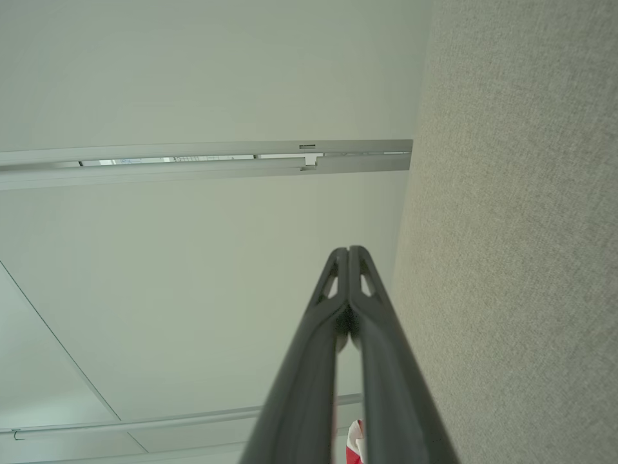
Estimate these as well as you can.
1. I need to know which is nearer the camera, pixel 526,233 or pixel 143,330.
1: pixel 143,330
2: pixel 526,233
2
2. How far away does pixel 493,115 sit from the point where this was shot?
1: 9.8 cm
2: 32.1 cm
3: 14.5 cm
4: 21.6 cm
4
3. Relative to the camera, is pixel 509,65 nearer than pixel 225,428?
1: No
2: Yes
2
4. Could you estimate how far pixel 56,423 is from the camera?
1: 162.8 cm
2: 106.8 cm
2
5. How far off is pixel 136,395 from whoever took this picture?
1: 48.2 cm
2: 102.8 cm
2
